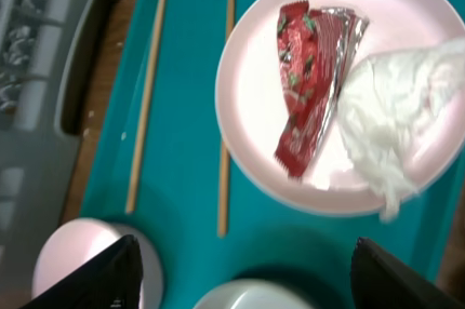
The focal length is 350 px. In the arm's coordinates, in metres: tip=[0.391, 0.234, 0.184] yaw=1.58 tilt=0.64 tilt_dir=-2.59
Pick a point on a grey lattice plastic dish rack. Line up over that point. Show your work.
Grey lattice plastic dish rack: at (3, 13)
Where the gripper would land: (329, 199)
Offset right in the image ≈ -0.249 m
Offset up in the image ≈ 0.145 m
Image right, in the arm's axes = (cos(yaw), sin(yaw)) = (cos(1.58), sin(1.58)) = (-0.009, 1.000)
Image up, in the arm's axes = (-sin(yaw), cos(yaw)) = (-1.000, -0.009)
Move = offset right * image right + offset up * image up = -0.249 * (-0.009, 1.000) + 0.145 * (-1.000, -0.009) = (-0.143, -0.250) m
Target = tip + move = (0.391, 0.234) + (-0.143, -0.250) = (0.248, -0.016) m
Distance to move = sqrt((-0.143)^2 + (-0.250)^2) = 0.288 m
Already lined up (within 0.02 m)? 0.288 >= 0.02, so no
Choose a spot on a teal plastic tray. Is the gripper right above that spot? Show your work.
Teal plastic tray: at (282, 237)
Where the gripper would land: (329, 199)
Offset right in the image ≈ -0.039 m
Offset up in the image ≈ -0.033 m
Image right, in the arm's axes = (cos(yaw), sin(yaw)) = (cos(1.58), sin(1.58)) = (-0.009, 1.000)
Image up, in the arm's axes = (-sin(yaw), cos(yaw)) = (-1.000, -0.009)
Move = offset right * image right + offset up * image up = -0.039 * (-0.009, 1.000) + (-0.033) * (-1.000, -0.009) = (0.033, -0.039) m
Target = tip + move = (0.391, 0.234) + (0.033, -0.039) = (0.424, 0.195) m
Distance to move = sqrt(0.033^2 + (-0.039)^2) = 0.051 m
Lined up (within 0.02 m)? 0.051 >= 0.02, so no
